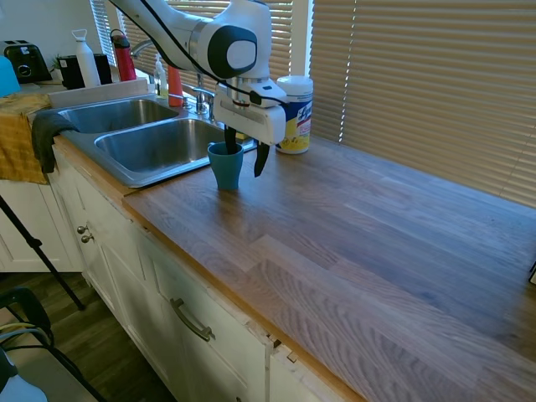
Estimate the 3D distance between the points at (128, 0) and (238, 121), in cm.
29.6
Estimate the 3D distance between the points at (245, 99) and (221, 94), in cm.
10.4
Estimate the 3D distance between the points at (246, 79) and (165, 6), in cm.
18.0
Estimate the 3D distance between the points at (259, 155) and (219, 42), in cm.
25.4
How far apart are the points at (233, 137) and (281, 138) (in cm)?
14.7
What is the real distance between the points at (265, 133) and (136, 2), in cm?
30.6
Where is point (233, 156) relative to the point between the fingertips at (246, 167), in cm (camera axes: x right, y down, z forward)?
-3.3, -2.9, 0.9
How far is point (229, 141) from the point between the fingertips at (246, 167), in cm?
7.2
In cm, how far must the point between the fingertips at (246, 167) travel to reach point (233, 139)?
7.3
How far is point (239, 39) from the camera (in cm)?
54.1
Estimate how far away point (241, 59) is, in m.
0.562
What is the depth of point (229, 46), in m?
0.532
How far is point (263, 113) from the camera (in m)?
0.643
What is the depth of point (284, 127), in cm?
66.5
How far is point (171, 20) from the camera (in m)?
0.571
